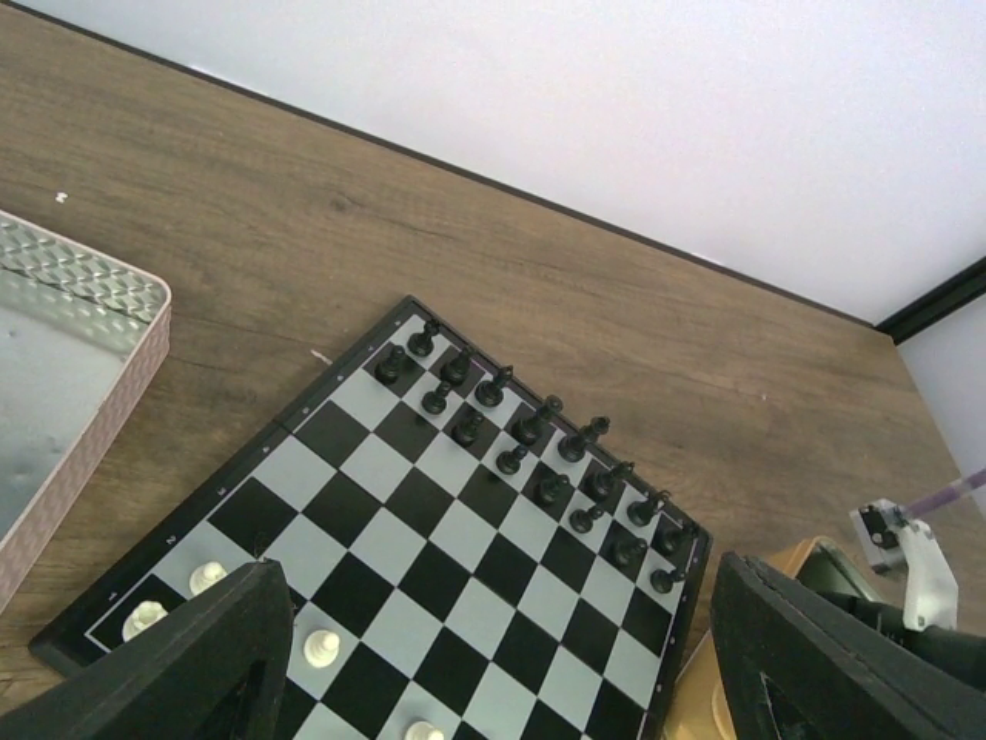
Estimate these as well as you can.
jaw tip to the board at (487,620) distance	25.1 centimeters
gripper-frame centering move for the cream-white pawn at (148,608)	left by 14.2 centimeters, down by 11.5 centimeters
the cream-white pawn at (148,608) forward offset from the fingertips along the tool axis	10.7 centimeters
